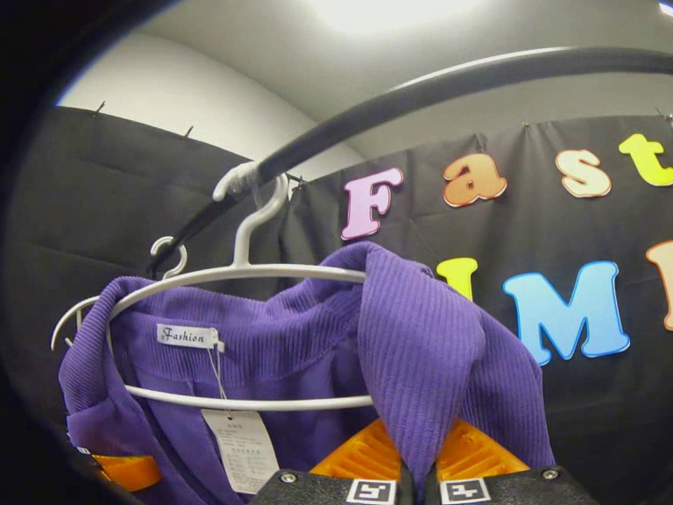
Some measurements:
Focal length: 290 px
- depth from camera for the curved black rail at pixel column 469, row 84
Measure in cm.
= 9.4
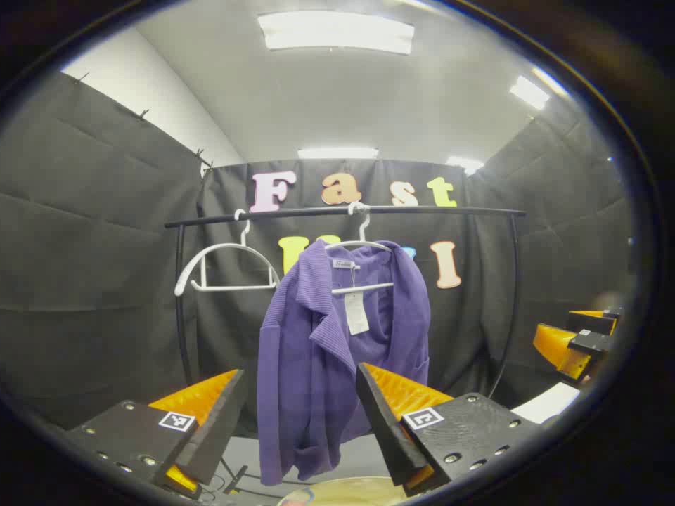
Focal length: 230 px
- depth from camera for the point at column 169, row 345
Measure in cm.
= 79.1
